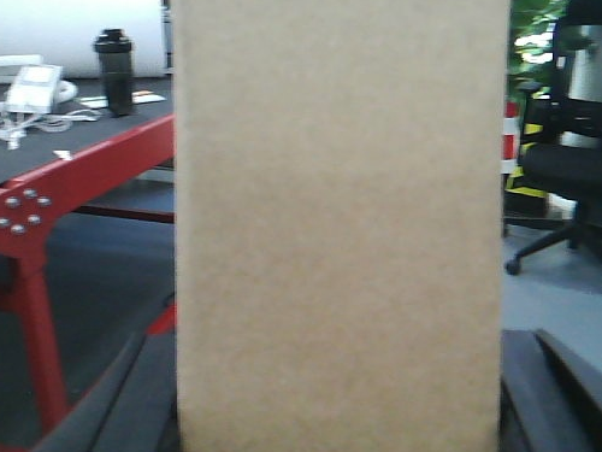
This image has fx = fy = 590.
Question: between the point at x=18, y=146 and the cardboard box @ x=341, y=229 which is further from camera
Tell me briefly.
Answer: The point at x=18, y=146 is further.

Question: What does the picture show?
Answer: A plain brown cardboard surface fills the middle of the view, with a red-framed workbench on the left and a black office chair on the right.

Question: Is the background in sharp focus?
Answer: No, it's somewhat blurry.

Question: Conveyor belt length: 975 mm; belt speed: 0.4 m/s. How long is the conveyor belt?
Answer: 975 mm

